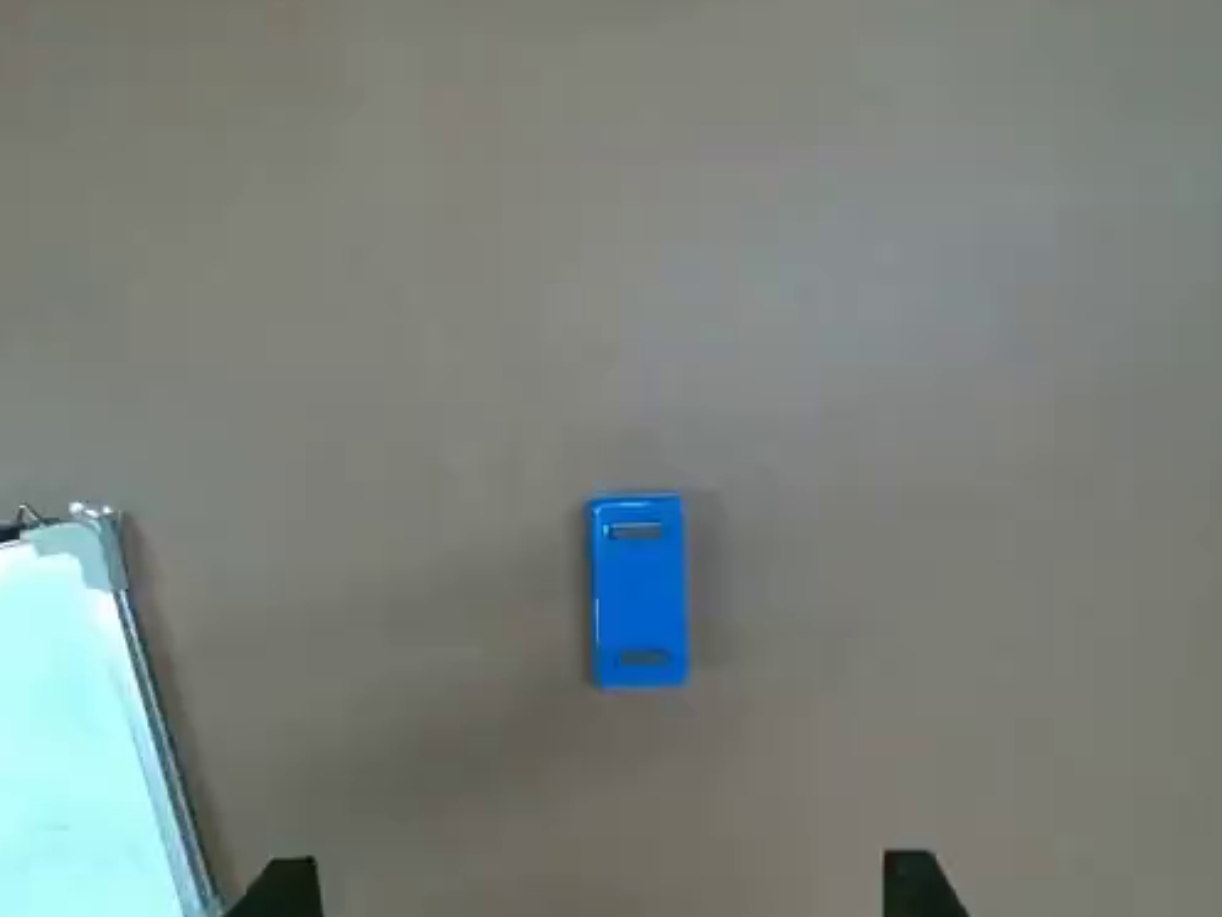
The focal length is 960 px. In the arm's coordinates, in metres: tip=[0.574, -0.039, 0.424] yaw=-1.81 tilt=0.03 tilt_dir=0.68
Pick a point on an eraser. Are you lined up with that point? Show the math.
Eraser: pixel (639, 587)
Going straight down, the gripper lands at: (668, 556)
Error right in the image ≈ -0.017 m
Error up in the image ≈ -0.018 m
Image right, in the arm's axes = (cos(yaw), sin(yaw)) = (cos(-1.81), sin(-1.81)) = (-0.237, -0.972)
Image up, in the arm's axes = (-sin(yaw), cos(yaw)) = (0.972, -0.237)
Move = error right · image right + error up · image up = -0.017 · (-0.237, -0.972) + (-0.018) · (0.972, -0.237) = (-0.013, 0.021) m
New position = tip + move = (0.574, -0.039) + (-0.013, 0.021) = (0.561, -0.018) m
Length of the move = √((-0.013)² + 0.021²) = 0.025 m
Lined up (within 0.02 m)? 0.025 ≥ 0.02, so no
